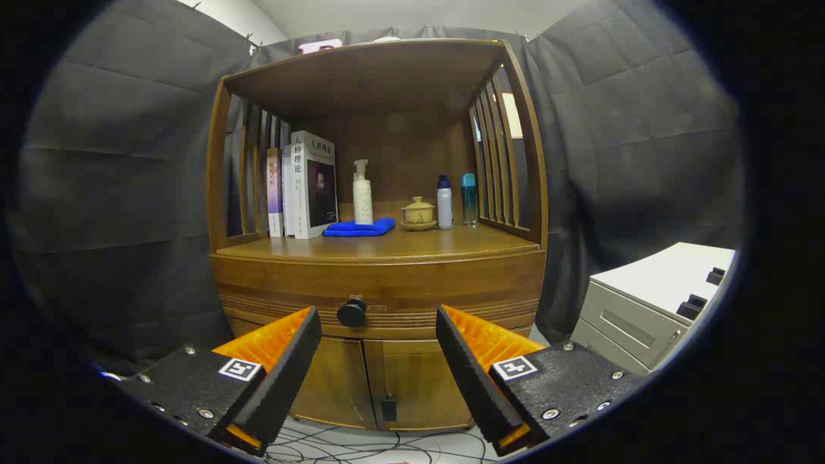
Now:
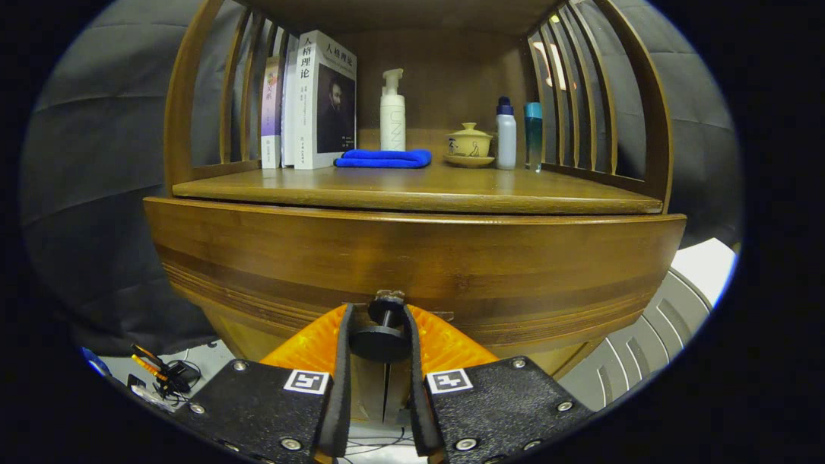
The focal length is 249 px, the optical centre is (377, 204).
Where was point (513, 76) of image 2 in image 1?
[457, 146]
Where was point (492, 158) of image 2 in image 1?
[435, 222]
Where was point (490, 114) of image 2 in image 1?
[435, 186]
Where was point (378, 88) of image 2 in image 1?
[351, 172]
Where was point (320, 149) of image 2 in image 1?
[312, 224]
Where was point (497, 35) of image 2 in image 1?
[443, 110]
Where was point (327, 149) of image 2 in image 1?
[317, 223]
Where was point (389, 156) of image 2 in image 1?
[361, 228]
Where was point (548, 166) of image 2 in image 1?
[483, 220]
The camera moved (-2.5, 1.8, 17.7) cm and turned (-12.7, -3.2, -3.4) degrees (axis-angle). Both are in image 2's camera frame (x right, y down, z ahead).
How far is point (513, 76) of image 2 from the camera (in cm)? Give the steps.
In image 1: (457, 146)
Lens distortion: too large to triangulate
Depth ≈ 41.0 cm
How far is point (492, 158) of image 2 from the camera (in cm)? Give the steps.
In image 1: (435, 222)
Lens distortion: too large to triangulate
Depth ≈ 36.5 cm
